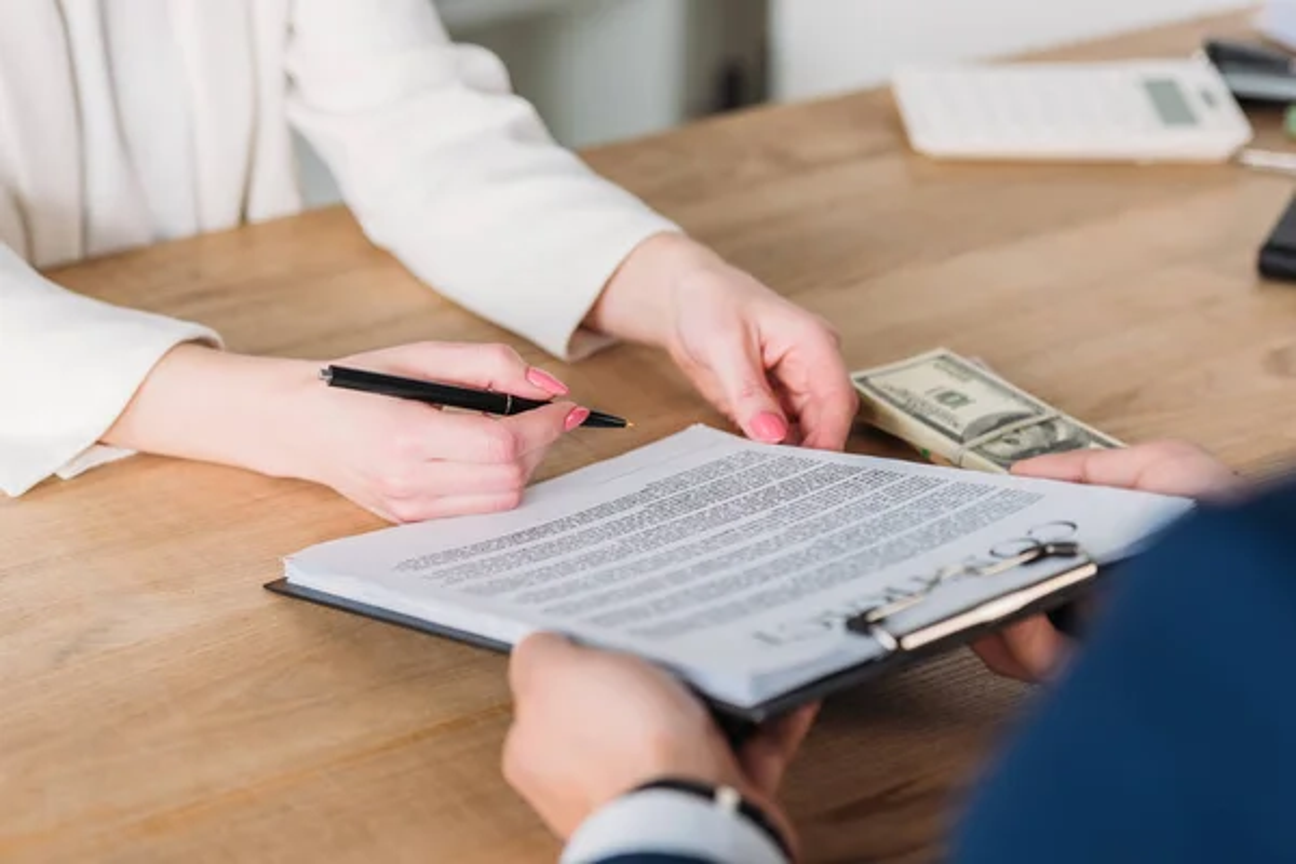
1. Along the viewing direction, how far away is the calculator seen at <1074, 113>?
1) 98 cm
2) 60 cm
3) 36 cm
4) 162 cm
4
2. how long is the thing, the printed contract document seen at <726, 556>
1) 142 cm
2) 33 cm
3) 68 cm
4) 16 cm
2
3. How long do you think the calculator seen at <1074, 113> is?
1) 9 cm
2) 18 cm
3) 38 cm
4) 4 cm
2
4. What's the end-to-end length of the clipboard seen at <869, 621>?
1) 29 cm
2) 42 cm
1
